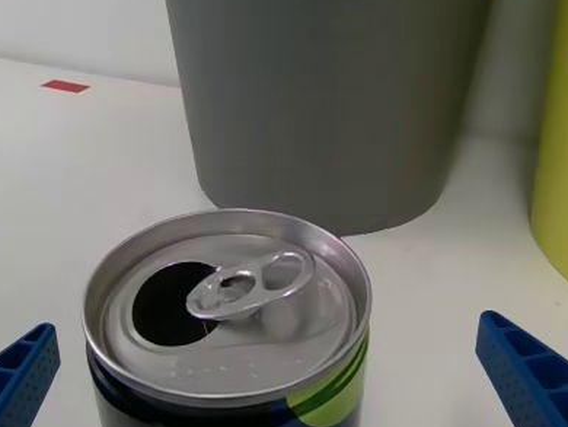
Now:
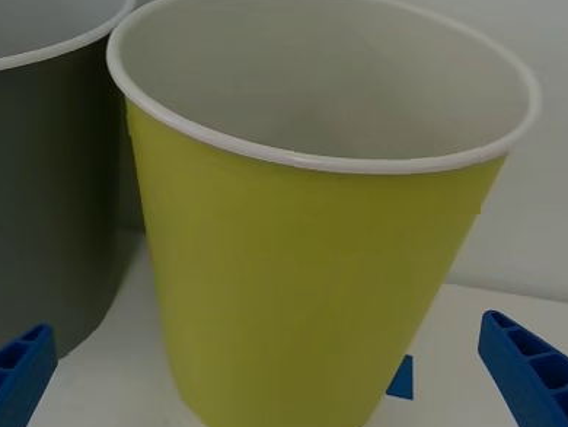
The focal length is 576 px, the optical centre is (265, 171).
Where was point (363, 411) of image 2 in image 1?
out of view
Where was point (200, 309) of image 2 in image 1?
out of view
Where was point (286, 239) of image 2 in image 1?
out of view
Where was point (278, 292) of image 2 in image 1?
out of view
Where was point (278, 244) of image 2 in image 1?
out of view
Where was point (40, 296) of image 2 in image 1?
[400, 113]
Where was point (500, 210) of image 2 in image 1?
out of view
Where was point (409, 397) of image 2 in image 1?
out of view
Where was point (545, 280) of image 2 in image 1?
out of view
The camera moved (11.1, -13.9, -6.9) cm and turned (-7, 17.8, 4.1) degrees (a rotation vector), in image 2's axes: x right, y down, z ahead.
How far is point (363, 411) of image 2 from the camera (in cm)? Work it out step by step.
Match in image 1: out of view, so can't triangulate
Estimated depth ≈ 35.0 cm
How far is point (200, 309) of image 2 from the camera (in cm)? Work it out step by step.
Match in image 1: out of view, so can't triangulate
Estimated depth ≈ 28.6 cm
